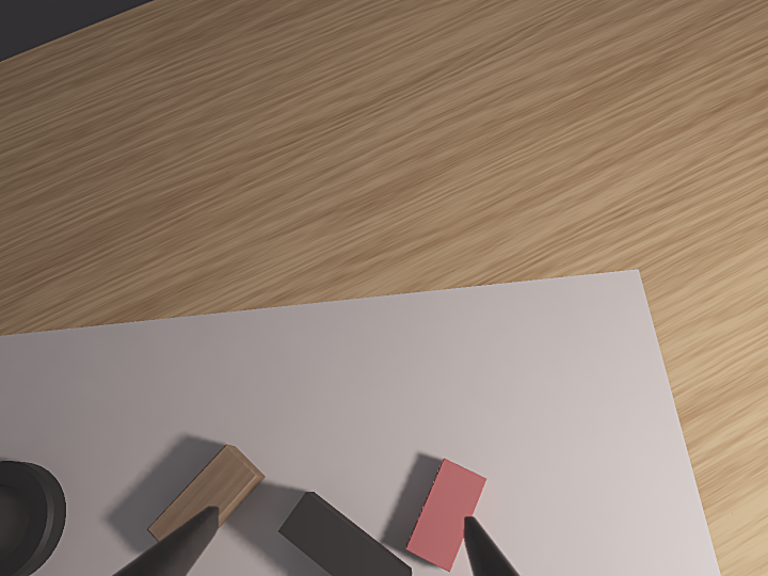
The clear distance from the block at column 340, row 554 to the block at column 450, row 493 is 0.9 cm.
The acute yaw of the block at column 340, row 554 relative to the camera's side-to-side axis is 35°.
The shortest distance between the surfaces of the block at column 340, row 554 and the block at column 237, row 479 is 3.8 cm.
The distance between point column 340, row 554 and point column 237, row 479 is 9.4 cm.
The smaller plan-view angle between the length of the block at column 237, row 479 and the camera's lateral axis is 49°.
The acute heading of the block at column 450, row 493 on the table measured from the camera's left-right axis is 65°.
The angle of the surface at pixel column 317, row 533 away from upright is 90°.
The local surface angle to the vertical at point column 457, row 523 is 90°.
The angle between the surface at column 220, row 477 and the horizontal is 0°.
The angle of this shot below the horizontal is 70°.
